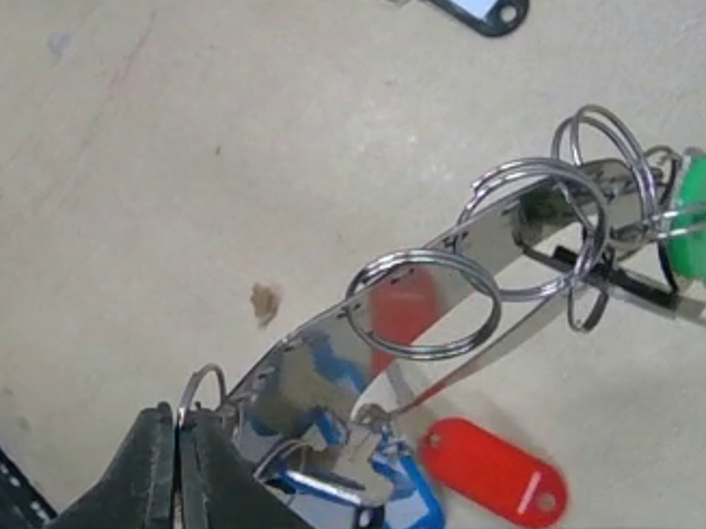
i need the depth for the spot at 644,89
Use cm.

Estimated at 32.1 cm.

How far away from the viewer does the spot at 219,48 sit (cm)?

Close to 40.3 cm.

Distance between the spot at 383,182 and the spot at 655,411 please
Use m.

0.122 m

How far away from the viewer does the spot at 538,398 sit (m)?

About 0.325 m.

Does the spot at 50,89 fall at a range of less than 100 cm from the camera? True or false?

True.

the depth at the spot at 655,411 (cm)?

Roughly 30.9 cm from the viewpoint.

